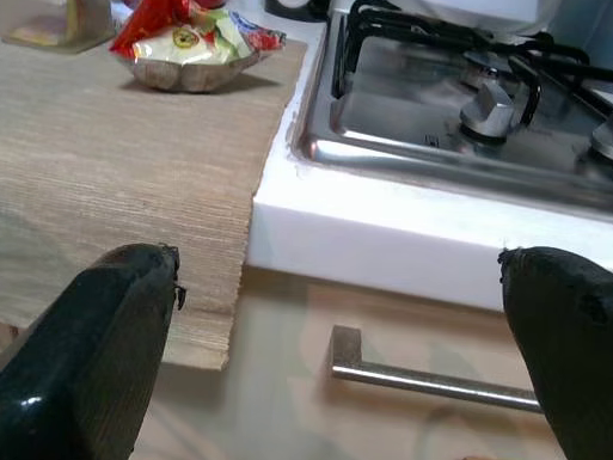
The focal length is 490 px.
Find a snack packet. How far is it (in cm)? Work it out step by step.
Location: (179, 46)
Edge pixels: (139, 6), (236, 74)
Apparent span = sqrt((236 - 139)^2 + (74 - 6)^2) = 118 px
Physical span: about 6.4 cm
Distance from the camera = focal length * physical span / apparent span = 490 * 6.4 / 118 = 26.6 cm
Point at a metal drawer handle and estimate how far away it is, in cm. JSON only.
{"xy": [349, 367], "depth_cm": 24.6}
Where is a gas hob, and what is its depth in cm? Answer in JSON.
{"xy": [421, 120], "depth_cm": 27.5}
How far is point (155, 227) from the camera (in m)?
0.19
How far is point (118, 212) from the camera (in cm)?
19.0
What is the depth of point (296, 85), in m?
0.35
